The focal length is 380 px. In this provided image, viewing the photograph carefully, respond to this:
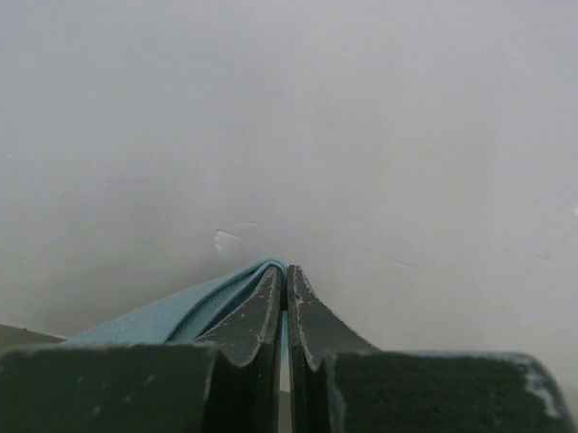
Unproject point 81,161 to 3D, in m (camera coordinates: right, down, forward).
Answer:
(-0.086, -0.023, 0.156)

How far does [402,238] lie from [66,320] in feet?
0.77

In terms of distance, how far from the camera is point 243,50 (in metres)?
0.12

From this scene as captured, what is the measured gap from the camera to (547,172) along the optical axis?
0.14 m

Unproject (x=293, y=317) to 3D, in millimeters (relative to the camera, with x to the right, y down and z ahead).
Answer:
(1, 25, 94)

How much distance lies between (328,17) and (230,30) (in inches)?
1.15

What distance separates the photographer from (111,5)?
0.365 feet

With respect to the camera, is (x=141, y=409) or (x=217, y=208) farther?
(x=217, y=208)

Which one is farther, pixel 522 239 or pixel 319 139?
pixel 522 239

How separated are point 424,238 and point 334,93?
0.08 metres

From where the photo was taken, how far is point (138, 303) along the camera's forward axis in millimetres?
234

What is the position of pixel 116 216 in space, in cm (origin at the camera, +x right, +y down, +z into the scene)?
(-8.2, 0.0, 17.9)

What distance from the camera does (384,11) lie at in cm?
10.5

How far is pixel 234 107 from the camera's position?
131mm

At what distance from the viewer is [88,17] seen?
114 mm

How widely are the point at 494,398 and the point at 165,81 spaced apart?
128 mm

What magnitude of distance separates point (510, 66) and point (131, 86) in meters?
0.12

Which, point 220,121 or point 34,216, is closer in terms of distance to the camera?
point 220,121

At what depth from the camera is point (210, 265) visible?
7.83 inches

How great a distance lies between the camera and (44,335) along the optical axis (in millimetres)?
279

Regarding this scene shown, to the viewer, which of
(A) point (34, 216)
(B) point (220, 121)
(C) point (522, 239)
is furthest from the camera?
(A) point (34, 216)

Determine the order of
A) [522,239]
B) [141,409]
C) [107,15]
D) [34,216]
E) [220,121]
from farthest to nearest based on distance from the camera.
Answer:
[34,216] → [522,239] → [220,121] → [107,15] → [141,409]

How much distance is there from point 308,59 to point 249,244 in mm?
95
